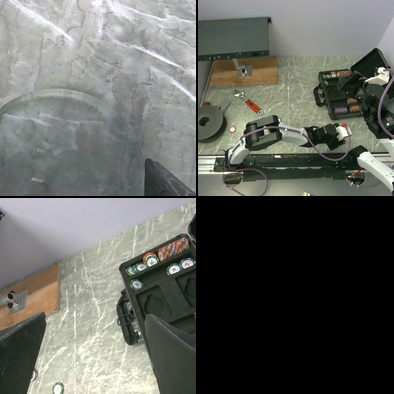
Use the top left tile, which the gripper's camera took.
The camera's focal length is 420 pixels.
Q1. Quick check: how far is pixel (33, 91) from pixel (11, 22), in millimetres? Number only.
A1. 29

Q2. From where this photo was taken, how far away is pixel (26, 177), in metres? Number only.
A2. 0.152

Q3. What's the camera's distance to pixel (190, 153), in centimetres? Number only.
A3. 15.6

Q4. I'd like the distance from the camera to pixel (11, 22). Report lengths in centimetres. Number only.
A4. 16.3

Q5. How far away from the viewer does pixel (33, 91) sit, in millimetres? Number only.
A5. 158

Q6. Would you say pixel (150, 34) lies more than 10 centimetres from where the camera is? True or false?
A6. True

